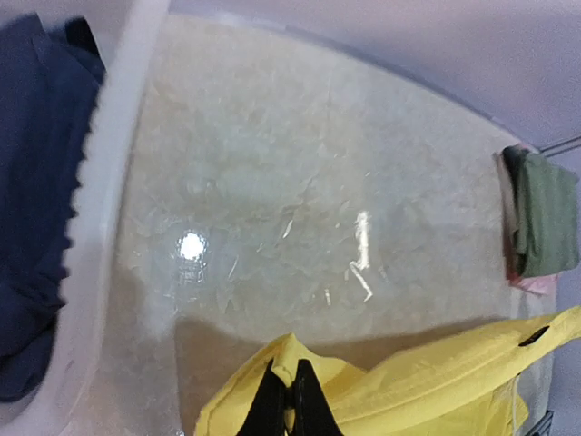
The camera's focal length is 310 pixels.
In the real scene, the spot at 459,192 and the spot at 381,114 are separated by 17.3 centimetres, point to point.
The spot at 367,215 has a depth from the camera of 33.8 centimetres.
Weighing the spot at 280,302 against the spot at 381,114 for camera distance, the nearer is the spot at 280,302.
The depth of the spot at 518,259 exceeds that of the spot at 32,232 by 26.4 centimetres.
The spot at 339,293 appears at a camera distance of 30.6 centimetres.
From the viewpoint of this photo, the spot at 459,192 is 41.9 centimetres away.
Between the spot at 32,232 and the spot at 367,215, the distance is 31.7 centimetres.
